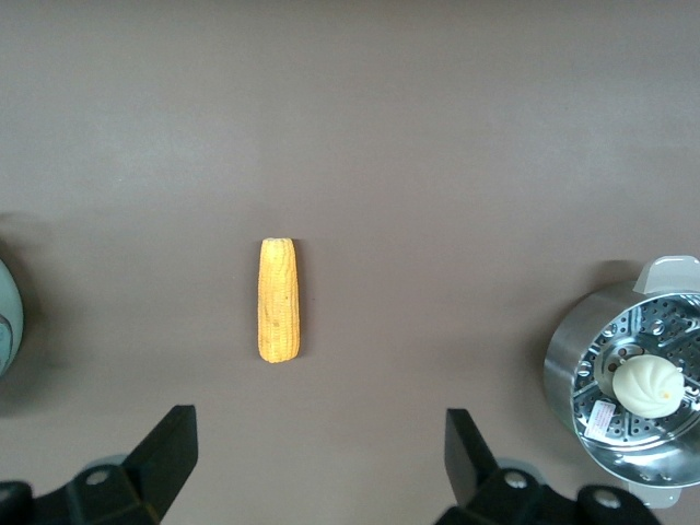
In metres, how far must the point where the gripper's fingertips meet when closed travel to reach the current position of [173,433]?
0.057

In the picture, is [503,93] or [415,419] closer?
[503,93]

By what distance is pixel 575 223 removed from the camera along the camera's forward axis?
0.531 meters

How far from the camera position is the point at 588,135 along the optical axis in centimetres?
51.6

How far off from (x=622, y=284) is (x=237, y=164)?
0.503m

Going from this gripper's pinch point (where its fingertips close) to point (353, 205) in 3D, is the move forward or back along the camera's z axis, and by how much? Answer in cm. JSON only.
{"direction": "forward", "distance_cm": 37.0}

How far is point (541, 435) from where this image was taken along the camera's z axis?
0.572 meters

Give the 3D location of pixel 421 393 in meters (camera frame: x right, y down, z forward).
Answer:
(0.092, 0.173, 0.566)

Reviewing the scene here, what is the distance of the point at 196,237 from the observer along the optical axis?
54.4 cm

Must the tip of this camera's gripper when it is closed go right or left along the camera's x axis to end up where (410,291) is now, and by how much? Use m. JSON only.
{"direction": "right", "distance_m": 0.085}

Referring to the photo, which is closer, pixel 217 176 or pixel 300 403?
pixel 217 176

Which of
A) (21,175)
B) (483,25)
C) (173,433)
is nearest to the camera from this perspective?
(173,433)

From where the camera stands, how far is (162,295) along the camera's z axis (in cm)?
55.6

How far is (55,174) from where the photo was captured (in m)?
0.535

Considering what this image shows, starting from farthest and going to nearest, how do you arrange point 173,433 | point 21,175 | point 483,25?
point 21,175 > point 483,25 > point 173,433

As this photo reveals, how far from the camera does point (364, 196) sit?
1.746 feet

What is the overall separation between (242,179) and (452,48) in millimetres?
302

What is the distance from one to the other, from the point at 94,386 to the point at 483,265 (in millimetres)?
549

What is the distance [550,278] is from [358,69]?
356 mm

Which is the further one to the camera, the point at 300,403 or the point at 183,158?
the point at 300,403

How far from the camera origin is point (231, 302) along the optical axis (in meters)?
0.555

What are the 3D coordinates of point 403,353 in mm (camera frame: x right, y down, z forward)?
(66, 118, 559)

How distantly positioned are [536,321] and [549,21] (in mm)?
367

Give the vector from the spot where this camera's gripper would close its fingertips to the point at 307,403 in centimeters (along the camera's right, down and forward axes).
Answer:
(-5.0, 12.8, 40.8)

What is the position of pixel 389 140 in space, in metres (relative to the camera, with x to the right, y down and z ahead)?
(0.046, -0.153, 0.522)

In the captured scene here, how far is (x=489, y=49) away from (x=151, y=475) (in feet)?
1.796

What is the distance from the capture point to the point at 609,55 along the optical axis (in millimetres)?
503
